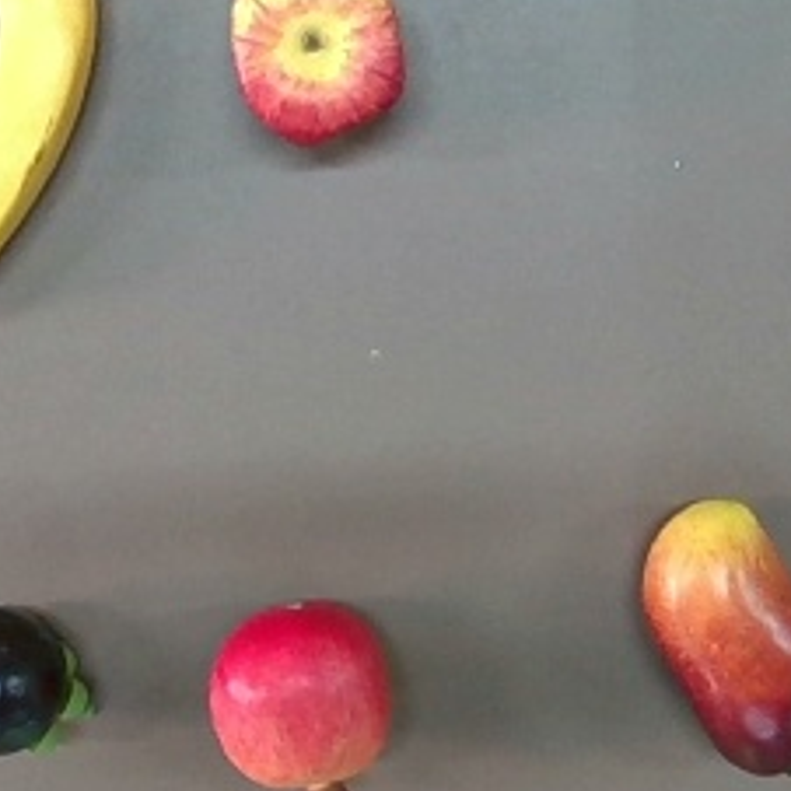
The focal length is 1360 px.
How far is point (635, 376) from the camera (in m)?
0.569
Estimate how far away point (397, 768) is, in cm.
61.8
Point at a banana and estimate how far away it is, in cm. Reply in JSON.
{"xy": [5, 155], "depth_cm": 52.8}
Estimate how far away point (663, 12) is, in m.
0.534
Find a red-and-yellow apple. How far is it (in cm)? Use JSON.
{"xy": [316, 22], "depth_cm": 49.6}
